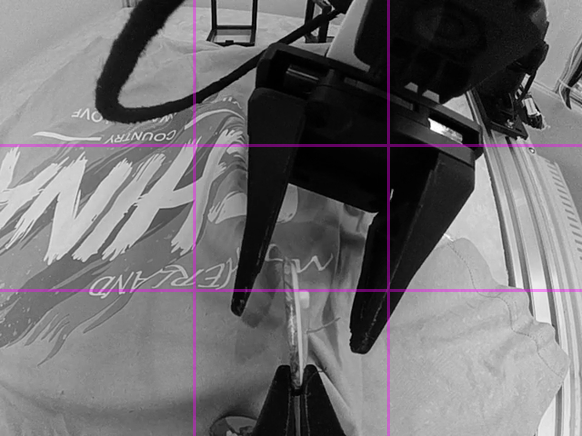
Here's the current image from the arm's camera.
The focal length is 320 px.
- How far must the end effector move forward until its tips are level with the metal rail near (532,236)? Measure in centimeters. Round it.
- About 15 cm.
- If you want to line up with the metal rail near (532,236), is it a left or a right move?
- Right, judging by the image.
